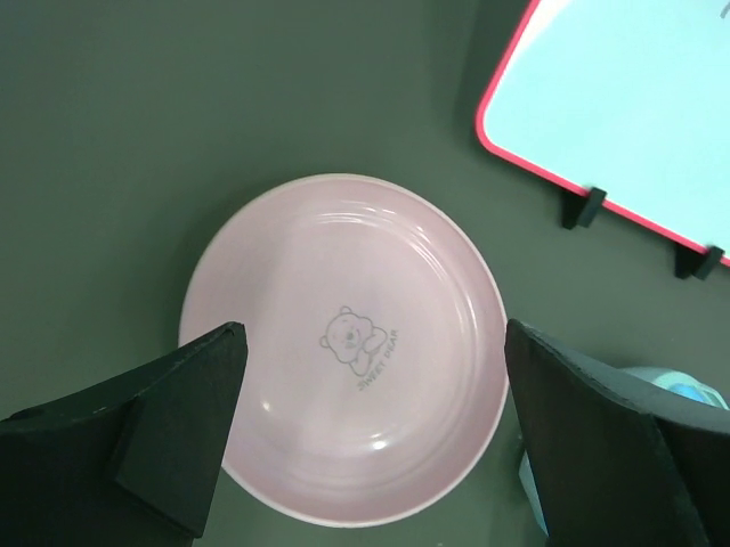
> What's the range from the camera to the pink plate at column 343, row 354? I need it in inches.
11.0 inches
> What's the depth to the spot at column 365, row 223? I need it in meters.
0.291 meters
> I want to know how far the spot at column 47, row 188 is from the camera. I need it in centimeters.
24.3 centimeters
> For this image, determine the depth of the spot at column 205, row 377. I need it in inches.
4.5 inches
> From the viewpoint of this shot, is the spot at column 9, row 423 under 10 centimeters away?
yes
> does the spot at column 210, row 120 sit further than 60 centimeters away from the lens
no
